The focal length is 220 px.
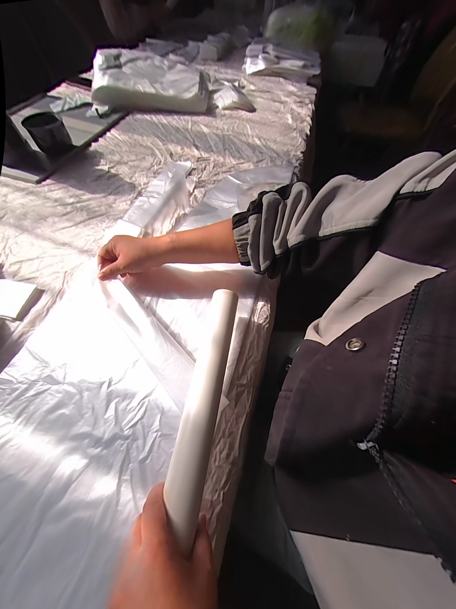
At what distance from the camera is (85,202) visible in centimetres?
50.9

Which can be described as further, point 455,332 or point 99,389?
point 99,389

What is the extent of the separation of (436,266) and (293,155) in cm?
62.8

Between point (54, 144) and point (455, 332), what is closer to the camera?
point (455, 332)

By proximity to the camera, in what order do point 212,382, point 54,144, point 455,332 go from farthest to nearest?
1. point 54,144
2. point 212,382
3. point 455,332

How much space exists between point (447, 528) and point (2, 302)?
0.547 metres

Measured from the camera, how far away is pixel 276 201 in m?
0.284

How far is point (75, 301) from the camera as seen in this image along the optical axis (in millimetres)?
370

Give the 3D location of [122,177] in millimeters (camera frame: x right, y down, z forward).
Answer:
(-267, -321, 561)

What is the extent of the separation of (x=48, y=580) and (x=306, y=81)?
152.9 cm

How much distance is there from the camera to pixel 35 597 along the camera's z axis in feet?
0.686

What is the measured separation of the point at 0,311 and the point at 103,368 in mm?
208

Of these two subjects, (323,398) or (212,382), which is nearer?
(323,398)

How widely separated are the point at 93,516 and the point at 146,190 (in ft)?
1.942

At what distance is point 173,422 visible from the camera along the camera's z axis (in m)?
0.289

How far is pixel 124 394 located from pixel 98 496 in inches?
4.26

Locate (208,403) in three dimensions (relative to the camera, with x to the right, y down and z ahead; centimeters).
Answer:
(-2.2, 10.8, 24.2)

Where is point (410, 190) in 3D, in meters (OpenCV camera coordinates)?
(0.157, -0.099, 0.192)

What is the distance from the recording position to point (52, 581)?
8.47 inches

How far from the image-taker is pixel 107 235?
0.454 m

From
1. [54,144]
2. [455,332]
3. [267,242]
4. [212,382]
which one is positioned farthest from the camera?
[54,144]

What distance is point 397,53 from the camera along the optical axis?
1.336 m

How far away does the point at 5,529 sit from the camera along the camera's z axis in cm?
23.1
